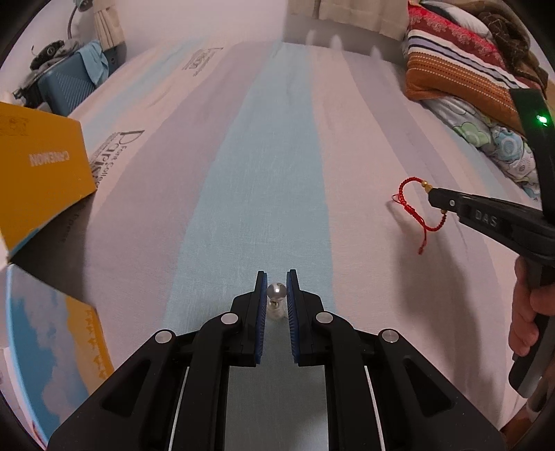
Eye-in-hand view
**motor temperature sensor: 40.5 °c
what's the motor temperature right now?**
40.5 °c

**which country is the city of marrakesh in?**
marrakesh is in morocco.

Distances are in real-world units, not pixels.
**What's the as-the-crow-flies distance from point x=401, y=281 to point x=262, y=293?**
16.5 centimeters

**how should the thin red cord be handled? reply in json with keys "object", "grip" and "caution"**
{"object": "thin red cord", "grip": "light pinch", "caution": "move slowly so it doesn't snag or slip out"}

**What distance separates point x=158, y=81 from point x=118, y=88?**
16.8 centimeters

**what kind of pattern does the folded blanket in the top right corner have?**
horizontal stripes, mostly orange and red

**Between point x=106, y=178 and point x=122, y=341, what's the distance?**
24.6 centimeters

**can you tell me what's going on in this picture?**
a hand on the right holds a black gripper with a red cord at its tip over a bed with a striped sheet, with another black gripper at the bottom and folded blankets and boxes around the edges.

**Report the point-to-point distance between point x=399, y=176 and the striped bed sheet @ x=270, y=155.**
20.0 centimeters

